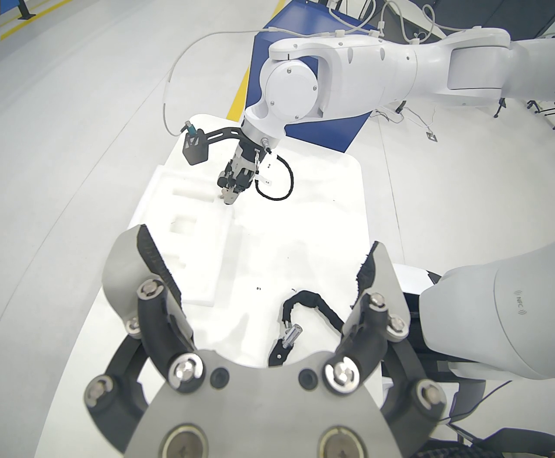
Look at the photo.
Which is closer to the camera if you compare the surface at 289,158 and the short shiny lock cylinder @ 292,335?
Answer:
The short shiny lock cylinder @ 292,335
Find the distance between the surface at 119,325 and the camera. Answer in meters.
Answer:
Around 0.369 m
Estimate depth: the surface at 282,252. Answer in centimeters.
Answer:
Around 51.0 cm
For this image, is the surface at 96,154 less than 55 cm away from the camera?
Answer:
No
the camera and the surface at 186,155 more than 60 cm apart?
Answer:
No
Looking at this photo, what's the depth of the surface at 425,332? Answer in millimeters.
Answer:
Around 463 mm
